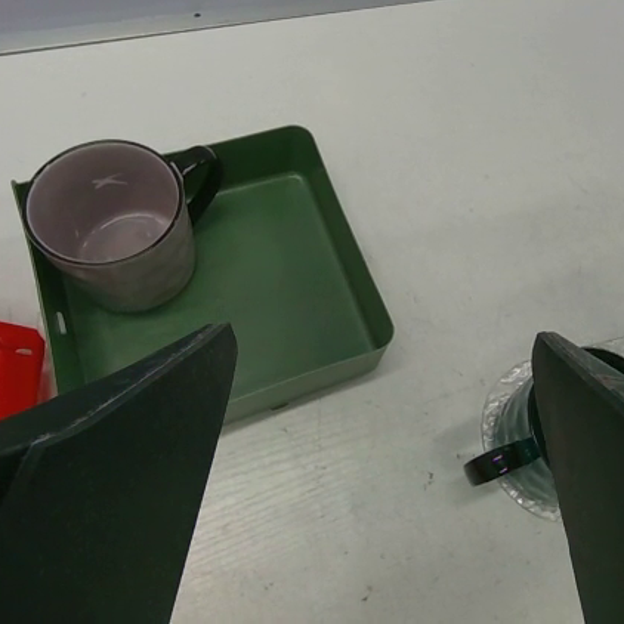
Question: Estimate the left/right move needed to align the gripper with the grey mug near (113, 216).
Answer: left: 8 inches

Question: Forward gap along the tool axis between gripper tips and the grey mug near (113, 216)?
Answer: 8 inches

